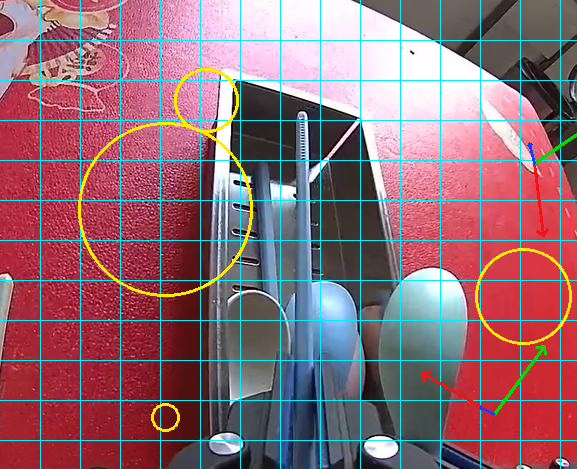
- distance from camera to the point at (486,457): 221 millimeters.
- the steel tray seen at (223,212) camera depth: 175 millimeters.
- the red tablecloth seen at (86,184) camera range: 197 millimeters.
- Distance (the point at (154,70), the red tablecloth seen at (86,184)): 102 millimeters.
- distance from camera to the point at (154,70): 256 millimeters.
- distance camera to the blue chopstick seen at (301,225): 158 millimeters.
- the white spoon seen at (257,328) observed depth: 181 millimeters.
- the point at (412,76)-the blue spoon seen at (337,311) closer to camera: The blue spoon seen at (337,311).
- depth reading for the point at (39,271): 167 millimeters.
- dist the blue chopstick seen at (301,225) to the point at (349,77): 241 millimeters.
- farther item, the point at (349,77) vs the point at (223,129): The point at (349,77).
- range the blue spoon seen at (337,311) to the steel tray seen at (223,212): 71 millimeters.
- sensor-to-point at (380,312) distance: 203 millimeters.
